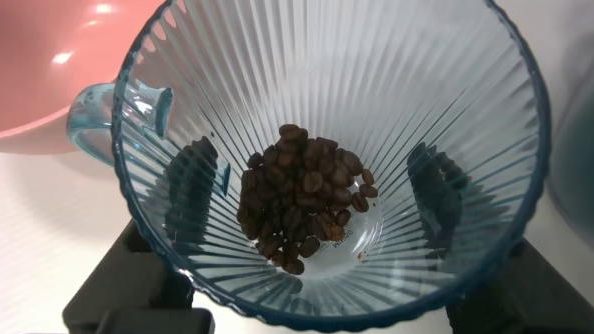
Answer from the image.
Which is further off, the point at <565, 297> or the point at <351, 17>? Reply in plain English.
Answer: Given the point at <565, 297> and the point at <351, 17>, the farther one from the lens is the point at <351, 17>.
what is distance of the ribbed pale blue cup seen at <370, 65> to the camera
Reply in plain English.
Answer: The z-distance from the camera to the ribbed pale blue cup seen at <370, 65> is 128 millimeters.
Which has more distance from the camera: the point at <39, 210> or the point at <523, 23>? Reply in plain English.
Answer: Measured from the camera, the farther of the point at <523, 23> and the point at <39, 210> is the point at <523, 23>.
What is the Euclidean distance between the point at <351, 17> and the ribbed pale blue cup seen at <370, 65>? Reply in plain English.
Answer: Measured point to point, the point at <351, 17> and the ribbed pale blue cup seen at <370, 65> are 20 millimeters apart.
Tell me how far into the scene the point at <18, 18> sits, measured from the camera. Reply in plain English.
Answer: From where the picture was taken, the point at <18, 18> is about 188 millimeters away.
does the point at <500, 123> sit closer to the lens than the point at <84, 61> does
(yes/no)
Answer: yes
